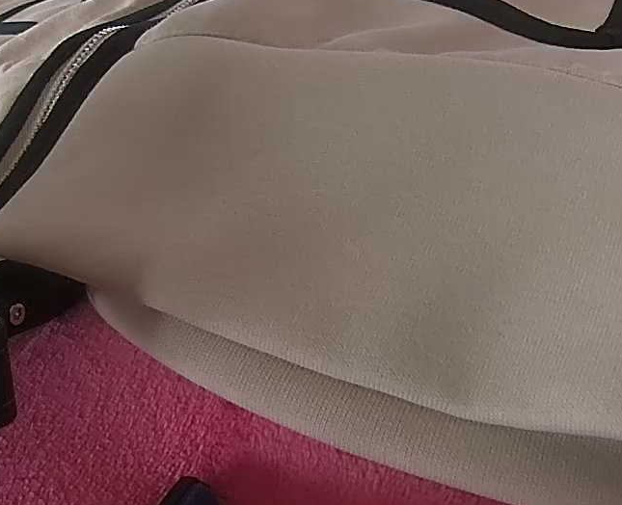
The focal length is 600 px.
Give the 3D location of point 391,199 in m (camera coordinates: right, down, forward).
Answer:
(0.015, -0.010, 0.112)

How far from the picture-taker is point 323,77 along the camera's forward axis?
13.9 centimetres

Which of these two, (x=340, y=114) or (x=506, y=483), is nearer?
(x=506, y=483)

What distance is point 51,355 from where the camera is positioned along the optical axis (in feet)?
0.444

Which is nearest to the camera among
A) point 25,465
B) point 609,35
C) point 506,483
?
point 506,483

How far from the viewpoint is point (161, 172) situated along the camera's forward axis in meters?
0.131

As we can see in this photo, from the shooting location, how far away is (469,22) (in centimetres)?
17.2

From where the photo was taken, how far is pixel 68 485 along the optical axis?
11.1 centimetres

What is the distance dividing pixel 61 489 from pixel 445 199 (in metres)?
0.099

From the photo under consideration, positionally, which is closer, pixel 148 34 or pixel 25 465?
pixel 25 465

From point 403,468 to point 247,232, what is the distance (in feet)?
0.175

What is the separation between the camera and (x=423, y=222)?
107 millimetres

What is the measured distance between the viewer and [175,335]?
0.388 ft

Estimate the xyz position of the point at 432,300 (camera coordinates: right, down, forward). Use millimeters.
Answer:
(21, 8, 98)

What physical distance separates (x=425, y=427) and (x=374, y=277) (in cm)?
2.8

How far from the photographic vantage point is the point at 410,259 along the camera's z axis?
0.340 ft

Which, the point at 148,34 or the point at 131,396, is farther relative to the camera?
the point at 148,34

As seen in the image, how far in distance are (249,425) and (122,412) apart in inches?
1.18

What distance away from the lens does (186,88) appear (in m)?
0.150

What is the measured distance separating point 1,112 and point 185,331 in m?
0.125

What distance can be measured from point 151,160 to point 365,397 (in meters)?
0.075

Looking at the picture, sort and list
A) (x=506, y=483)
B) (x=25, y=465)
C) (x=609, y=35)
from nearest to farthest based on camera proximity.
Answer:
(x=506, y=483) → (x=25, y=465) → (x=609, y=35)

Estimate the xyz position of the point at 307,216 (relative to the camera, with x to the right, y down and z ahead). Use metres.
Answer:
(-0.001, -0.007, 0.115)
